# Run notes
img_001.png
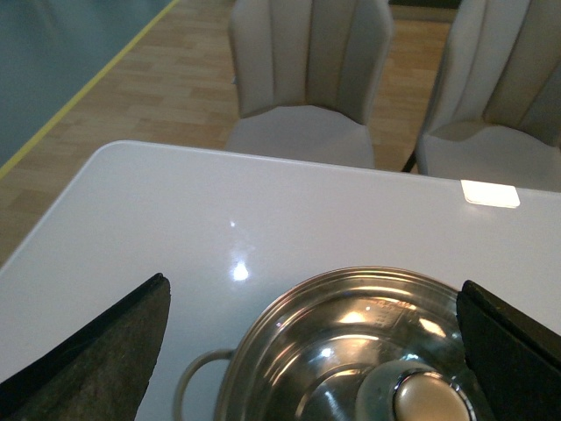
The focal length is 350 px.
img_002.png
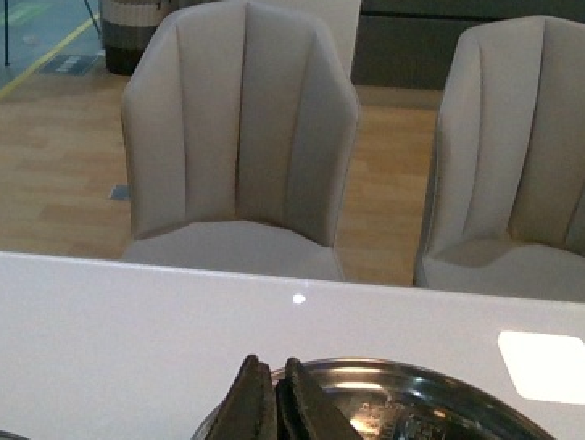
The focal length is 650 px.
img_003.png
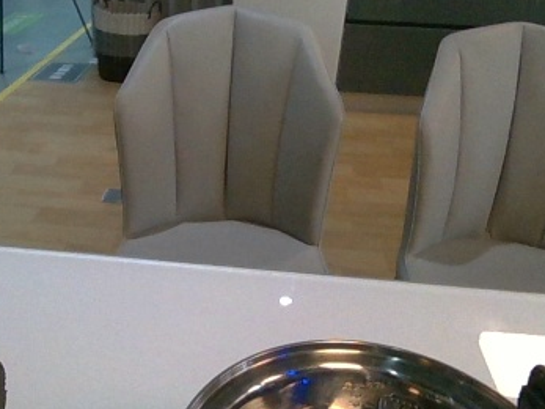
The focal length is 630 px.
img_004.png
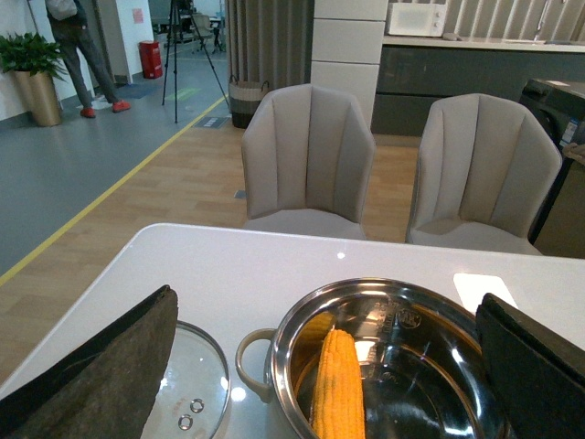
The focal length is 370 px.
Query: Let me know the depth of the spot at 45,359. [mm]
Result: 509 mm
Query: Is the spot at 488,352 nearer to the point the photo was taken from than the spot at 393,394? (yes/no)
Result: Yes
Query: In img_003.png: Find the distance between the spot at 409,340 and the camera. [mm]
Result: 703 mm
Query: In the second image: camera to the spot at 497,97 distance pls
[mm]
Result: 1320 mm
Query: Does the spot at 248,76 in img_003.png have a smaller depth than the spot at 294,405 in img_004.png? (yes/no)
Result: No
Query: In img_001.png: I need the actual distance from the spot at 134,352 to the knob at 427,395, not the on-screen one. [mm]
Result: 174 mm
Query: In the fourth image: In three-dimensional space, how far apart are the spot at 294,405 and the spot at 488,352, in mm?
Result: 252 mm
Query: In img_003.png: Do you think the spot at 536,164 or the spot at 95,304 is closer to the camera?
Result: The spot at 95,304
